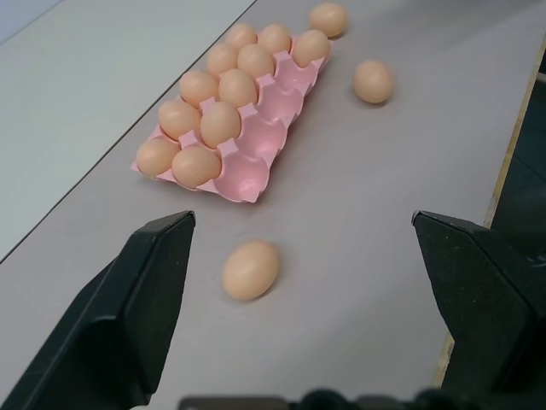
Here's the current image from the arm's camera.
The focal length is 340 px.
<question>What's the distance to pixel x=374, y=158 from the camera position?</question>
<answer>0.306 m</answer>
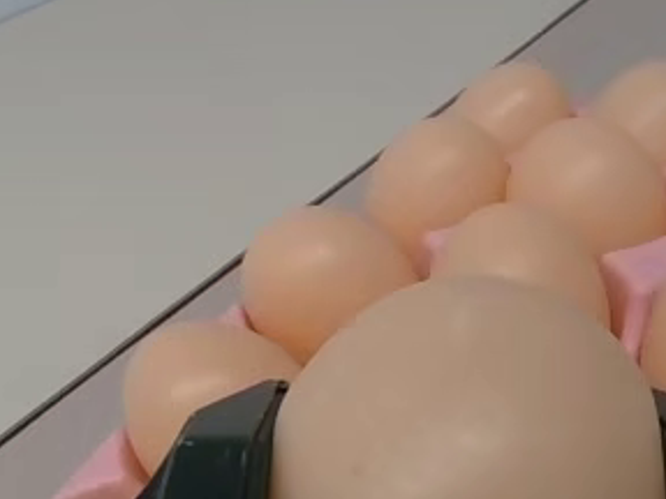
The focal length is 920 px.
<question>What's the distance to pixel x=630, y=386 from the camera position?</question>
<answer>0.082 m</answer>
